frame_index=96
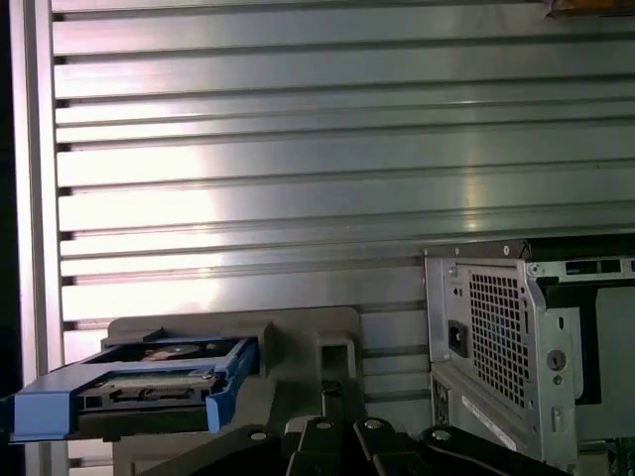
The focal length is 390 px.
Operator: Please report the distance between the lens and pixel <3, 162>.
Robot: 35.0 cm.
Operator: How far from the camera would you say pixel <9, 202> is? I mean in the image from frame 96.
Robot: 35.1 cm.
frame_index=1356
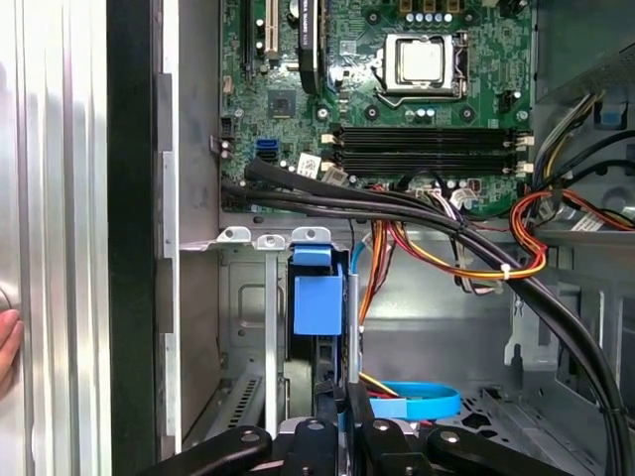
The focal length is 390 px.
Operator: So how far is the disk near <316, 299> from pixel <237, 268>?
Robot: 16.9 cm.
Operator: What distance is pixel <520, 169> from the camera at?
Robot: 29.6 cm.
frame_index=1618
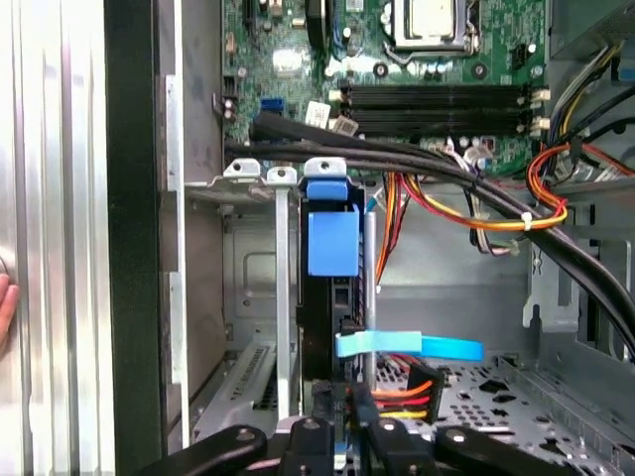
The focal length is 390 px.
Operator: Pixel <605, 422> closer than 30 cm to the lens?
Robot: Yes.
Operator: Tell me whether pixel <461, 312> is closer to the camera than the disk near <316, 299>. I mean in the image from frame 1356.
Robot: No.
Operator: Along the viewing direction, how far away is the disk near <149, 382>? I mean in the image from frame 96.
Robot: 20.1 cm.
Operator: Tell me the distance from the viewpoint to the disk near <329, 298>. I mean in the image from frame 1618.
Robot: 16.9 cm.
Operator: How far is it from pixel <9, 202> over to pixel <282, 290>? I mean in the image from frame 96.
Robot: 26.0 cm.
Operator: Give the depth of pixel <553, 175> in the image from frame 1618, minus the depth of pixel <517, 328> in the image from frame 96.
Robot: 6.9 cm.
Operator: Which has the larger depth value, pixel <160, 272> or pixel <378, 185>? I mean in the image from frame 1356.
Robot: Pixel <378, 185>.
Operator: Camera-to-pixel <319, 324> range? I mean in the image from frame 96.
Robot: 34.2 cm.
